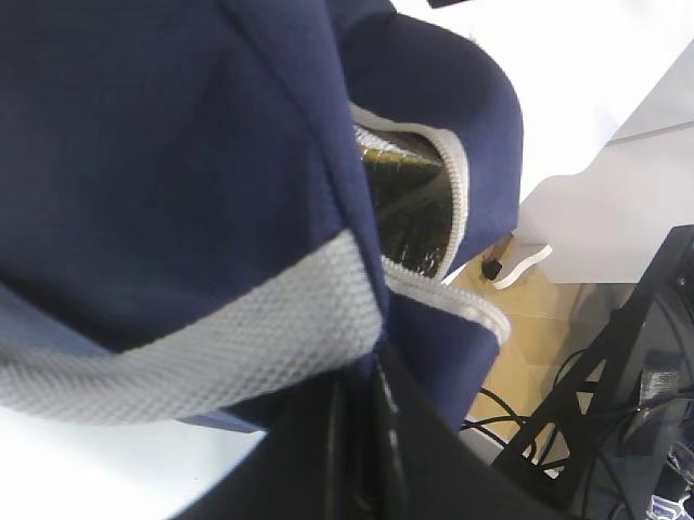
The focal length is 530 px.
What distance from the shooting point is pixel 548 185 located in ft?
4.096

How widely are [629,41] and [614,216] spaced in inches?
30.09

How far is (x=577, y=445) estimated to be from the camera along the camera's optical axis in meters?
0.571

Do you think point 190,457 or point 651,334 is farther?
point 651,334

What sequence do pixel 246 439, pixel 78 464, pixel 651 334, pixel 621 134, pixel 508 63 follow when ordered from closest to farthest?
pixel 78 464
pixel 246 439
pixel 508 63
pixel 651 334
pixel 621 134

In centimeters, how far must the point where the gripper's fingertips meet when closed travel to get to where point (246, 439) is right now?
19.2

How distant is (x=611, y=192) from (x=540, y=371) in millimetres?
651

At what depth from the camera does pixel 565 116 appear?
47.1 cm

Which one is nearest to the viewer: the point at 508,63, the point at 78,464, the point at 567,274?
the point at 78,464

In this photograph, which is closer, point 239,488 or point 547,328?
point 239,488

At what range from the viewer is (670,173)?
104.6cm

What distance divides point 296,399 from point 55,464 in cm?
20.5

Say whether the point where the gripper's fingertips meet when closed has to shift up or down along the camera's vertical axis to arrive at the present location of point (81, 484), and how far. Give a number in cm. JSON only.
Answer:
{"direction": "down", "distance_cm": 7.9}

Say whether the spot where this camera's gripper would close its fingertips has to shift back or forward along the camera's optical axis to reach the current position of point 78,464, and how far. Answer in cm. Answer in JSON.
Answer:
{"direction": "forward", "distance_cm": 12.4}

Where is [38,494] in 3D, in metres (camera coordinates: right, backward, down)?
(-0.135, -0.235, 0.111)

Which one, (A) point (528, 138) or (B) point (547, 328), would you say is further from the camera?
(B) point (547, 328)

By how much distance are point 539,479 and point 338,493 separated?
0.642 metres

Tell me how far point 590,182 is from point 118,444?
113.5 centimetres

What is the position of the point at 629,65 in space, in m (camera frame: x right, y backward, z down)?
(0.279, -0.533, -0.175)

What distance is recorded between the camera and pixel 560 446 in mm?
600

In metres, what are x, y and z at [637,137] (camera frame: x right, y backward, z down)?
(0.549, -1.021, -0.199)

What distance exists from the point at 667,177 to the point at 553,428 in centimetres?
68.8

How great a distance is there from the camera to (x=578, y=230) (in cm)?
131.6

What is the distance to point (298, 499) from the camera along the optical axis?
0.208 ft

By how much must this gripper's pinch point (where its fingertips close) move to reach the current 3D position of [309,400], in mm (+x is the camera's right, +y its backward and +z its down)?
(-9, 31, -5)

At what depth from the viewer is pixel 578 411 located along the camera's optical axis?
1.881 ft

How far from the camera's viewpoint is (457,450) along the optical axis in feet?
0.247
